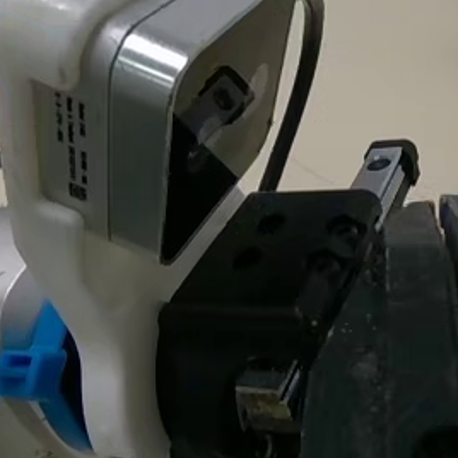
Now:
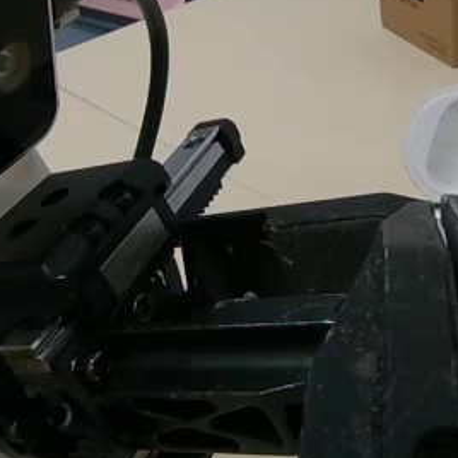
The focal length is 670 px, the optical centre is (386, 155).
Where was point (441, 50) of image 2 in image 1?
out of view
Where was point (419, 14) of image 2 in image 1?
out of view
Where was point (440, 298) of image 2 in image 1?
on the gripper
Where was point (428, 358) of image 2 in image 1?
on the gripper
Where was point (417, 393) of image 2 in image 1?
on the gripper
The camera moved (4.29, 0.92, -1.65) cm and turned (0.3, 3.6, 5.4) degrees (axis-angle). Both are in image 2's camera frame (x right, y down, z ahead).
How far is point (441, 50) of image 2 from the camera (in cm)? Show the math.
Match in image 1: out of view, so can't triangulate
Estimated depth ≈ 65.5 cm
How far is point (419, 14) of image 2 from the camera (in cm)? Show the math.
Match in image 1: out of view, so can't triangulate
Estimated depth ≈ 67.2 cm
